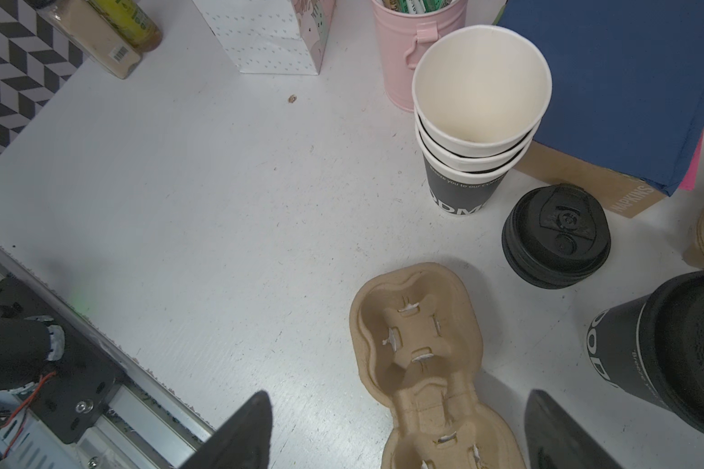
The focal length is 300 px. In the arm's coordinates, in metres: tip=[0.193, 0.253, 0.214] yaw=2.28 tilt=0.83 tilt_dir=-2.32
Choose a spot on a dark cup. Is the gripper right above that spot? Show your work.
Dark cup: at (703, 357)
Where the gripper would land: (405, 376)
Error right in the image: about 0.160 m
Error up in the image: about 0.016 m
Image right, in the arm's axes = (cos(yaw), sin(yaw)) = (cos(2.28), sin(2.28)) = (-0.651, 0.759)
Image up, in the arm's axes = (-sin(yaw), cos(yaw)) = (-0.759, -0.651)
Move = error right * image right + error up * image up = 0.160 * (-0.651, 0.759) + 0.016 * (-0.759, -0.651) = (-0.116, 0.111) m
New position = tip + move = (0.193, 0.253) + (-0.116, 0.111) = (0.077, 0.364) m
Length of the move = sqrt((-0.116)^2 + 0.111^2) = 0.161 m
Lined up (within 0.02 m)? 0.161 >= 0.02, so no
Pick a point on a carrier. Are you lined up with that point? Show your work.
Carrier: at (415, 362)
Where the gripper would land: (405, 376)
Error right in the image: about 0.008 m
Error up in the image: about 0.011 m
Image right, in the arm's axes = (cos(yaw), sin(yaw)) = (cos(2.28), sin(2.28)) = (-0.651, 0.759)
Image up, in the arm's axes = (-sin(yaw), cos(yaw)) = (-0.759, -0.651)
Move = error right * image right + error up * image up = 0.008 * (-0.651, 0.759) + 0.011 * (-0.759, -0.651) = (-0.014, -0.001) m
New position = tip + move = (0.193, 0.253) + (-0.014, -0.001) = (0.179, 0.252) m
Length of the move = sqrt((-0.014)^2 + (-0.001)^2) = 0.014 m
Lined up (within 0.02 m)? 0.014 < 0.02, so yes
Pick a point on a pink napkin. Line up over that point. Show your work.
Pink napkin: at (691, 169)
Where the gripper would land: (405, 376)
Error right in the image: about 0.254 m
Error up in the image: about 0.161 m
Image right, in the arm's axes = (cos(yaw), sin(yaw)) = (cos(2.28), sin(2.28)) = (-0.651, 0.759)
Image up, in the arm's axes = (-sin(yaw), cos(yaw)) = (-0.759, -0.651)
Move = error right * image right + error up * image up = 0.254 * (-0.651, 0.759) + 0.161 * (-0.759, -0.651) = (-0.288, 0.088) m
New position = tip + move = (0.193, 0.253) + (-0.288, 0.088) = (-0.095, 0.341) m
Length of the move = sqrt((-0.288)^2 + 0.088^2) = 0.301 m
Already lined up (within 0.02 m)? 0.301 >= 0.02, so no
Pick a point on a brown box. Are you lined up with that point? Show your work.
Brown box: at (585, 173)
Where the gripper would land: (405, 376)
Error right in the image: about 0.166 m
Error up in the image: about 0.162 m
Image right, in the arm's axes = (cos(yaw), sin(yaw)) = (cos(2.28), sin(2.28)) = (-0.651, 0.759)
Image up, in the arm's axes = (-sin(yaw), cos(yaw)) = (-0.759, -0.651)
Move = error right * image right + error up * image up = 0.166 * (-0.651, 0.759) + 0.162 * (-0.759, -0.651) = (-0.231, 0.021) m
New position = tip + move = (0.193, 0.253) + (-0.231, 0.021) = (-0.038, 0.274) m
Length of the move = sqrt((-0.231)^2 + 0.021^2) = 0.232 m
Lined up (within 0.02 m)? 0.232 >= 0.02, so no
